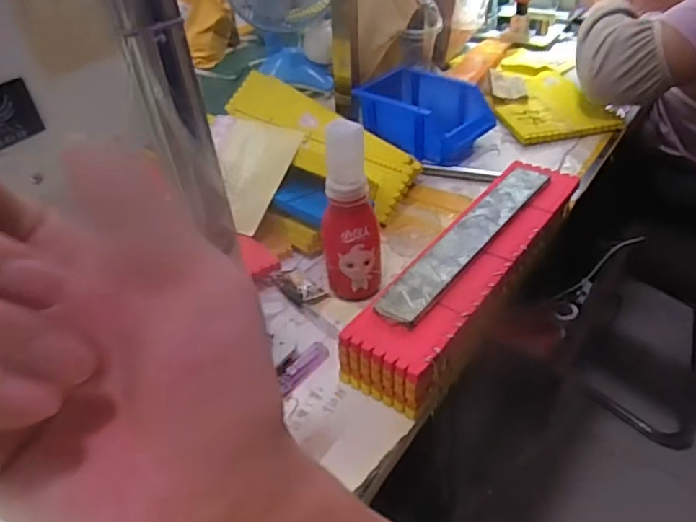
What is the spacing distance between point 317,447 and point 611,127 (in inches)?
25.92

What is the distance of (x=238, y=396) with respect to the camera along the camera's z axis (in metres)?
0.17

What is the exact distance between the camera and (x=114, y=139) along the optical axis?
0.46m

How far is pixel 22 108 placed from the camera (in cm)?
39.5

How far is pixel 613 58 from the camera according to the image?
2.622 ft

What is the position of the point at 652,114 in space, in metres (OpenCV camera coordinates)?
(0.529, -0.255, 0.974)

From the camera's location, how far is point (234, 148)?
716 millimetres

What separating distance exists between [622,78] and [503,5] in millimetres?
510

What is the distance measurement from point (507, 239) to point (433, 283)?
108mm

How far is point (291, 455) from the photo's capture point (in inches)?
7.16

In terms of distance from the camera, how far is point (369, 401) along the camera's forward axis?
49.0 centimetres

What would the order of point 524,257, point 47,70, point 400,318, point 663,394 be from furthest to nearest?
point 663,394, point 524,257, point 400,318, point 47,70

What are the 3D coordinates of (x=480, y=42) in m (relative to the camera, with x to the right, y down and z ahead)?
(0.278, -0.458, 1.172)

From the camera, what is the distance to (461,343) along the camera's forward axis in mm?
489

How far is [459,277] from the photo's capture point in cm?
51.0

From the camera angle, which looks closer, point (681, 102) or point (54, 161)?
point (54, 161)

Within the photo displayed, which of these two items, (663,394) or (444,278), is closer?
(444,278)

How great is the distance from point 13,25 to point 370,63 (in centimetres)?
56.6

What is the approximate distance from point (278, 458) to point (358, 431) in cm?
30.2

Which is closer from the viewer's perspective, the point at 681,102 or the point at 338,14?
the point at 338,14

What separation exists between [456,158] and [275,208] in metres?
0.29

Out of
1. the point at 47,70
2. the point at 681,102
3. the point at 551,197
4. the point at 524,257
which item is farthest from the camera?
the point at 681,102

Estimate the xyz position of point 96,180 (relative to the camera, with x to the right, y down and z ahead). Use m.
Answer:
(-0.206, -0.066, 0.458)
